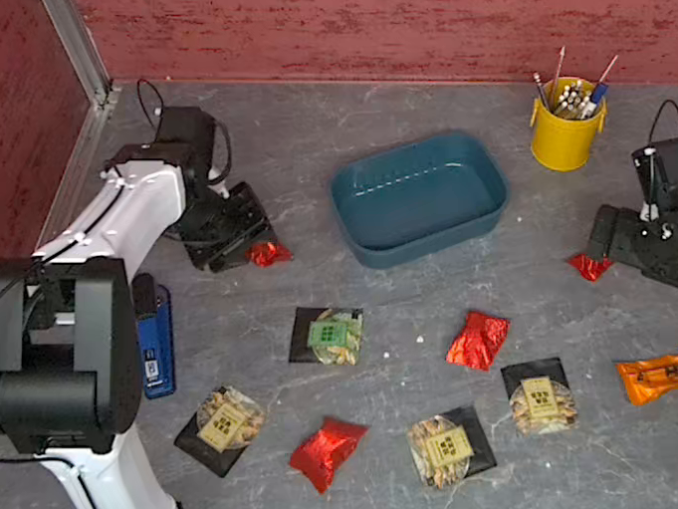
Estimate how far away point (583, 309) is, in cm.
97.6
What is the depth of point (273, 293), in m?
0.994
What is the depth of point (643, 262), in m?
0.835
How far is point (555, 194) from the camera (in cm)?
111.5
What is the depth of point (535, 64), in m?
1.241
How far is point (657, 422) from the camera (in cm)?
87.6
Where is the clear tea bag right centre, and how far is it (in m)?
(541, 400), 0.889 m
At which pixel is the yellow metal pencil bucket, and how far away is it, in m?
(564, 117), 1.033 m
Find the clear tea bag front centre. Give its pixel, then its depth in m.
(441, 451), 0.850 m
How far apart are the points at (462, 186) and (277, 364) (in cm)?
37.5
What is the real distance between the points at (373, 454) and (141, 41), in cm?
76.5
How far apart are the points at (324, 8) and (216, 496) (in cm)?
70.8
